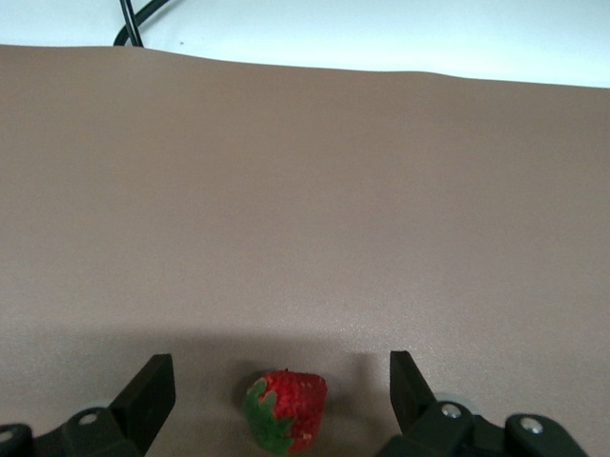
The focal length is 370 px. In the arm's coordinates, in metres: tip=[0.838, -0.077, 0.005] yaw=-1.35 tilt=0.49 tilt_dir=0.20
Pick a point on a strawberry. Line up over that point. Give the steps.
Strawberry: pixel (284, 402)
Where the gripper would land: (283, 364)
Error right in the image ≈ 0.001 m
Error up in the image ≈ -0.014 m
Image right, in the arm's axes = (cos(yaw), sin(yaw)) = (cos(-1.35), sin(-1.35)) = (0.219, -0.976)
Image up, in the arm's axes = (-sin(yaw), cos(yaw)) = (0.976, 0.219)
Move = error right × image right + error up × image up = 0.001 × (0.219, -0.976) + (-0.014) × (0.976, 0.219) = (-0.013, -0.004) m
Target = tip + move = (0.838, -0.077) + (-0.013, -0.004) = (0.825, -0.081) m
Distance to move = √((-0.013)² + (-0.004)²) = 0.014 m
Lined up already (within 0.02 m)? 0.014 < 0.02, so yes
